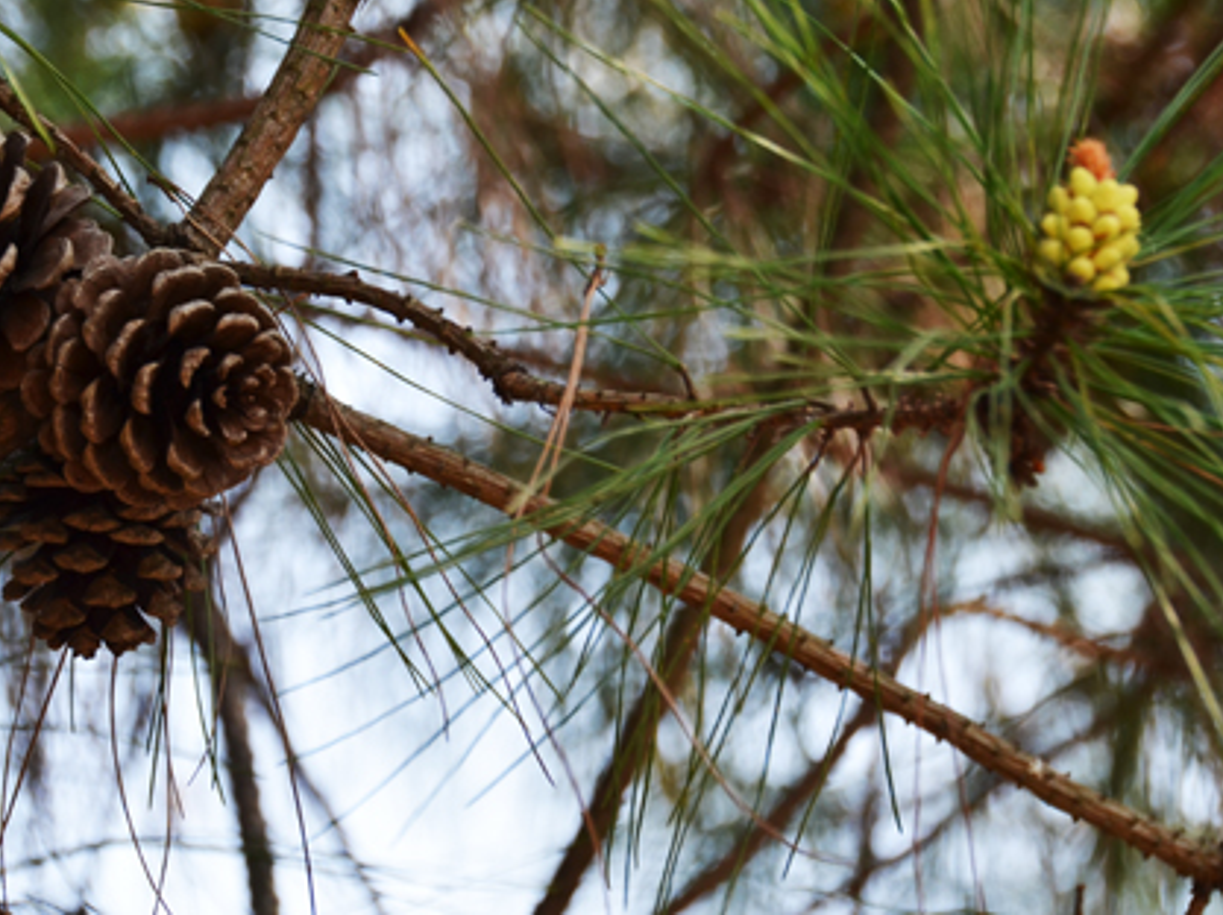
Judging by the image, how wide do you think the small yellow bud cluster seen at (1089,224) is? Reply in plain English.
It measures about 1.8 cm.

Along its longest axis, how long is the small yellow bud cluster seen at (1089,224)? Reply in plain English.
About 2.8 cm.

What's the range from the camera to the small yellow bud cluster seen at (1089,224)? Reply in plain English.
Around 38.2 cm.

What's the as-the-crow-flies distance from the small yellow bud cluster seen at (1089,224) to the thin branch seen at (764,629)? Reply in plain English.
About 11.7 cm.

